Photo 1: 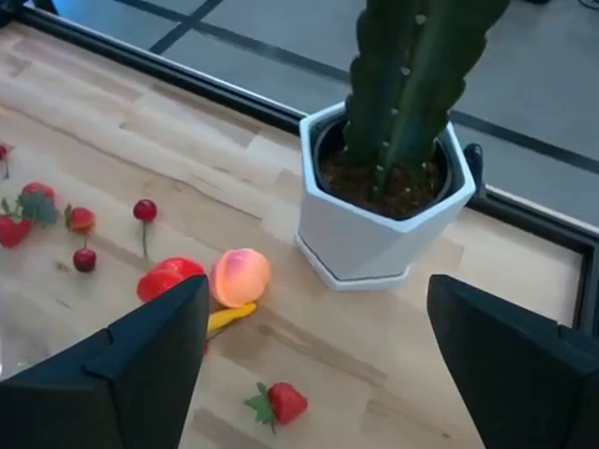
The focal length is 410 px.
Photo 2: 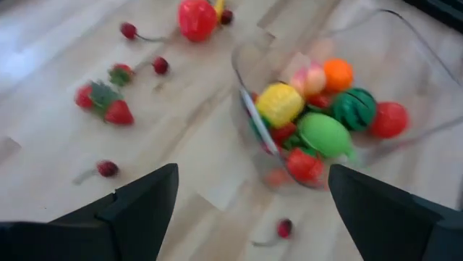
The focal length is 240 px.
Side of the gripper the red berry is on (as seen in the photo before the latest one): left
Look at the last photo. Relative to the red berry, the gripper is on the right.
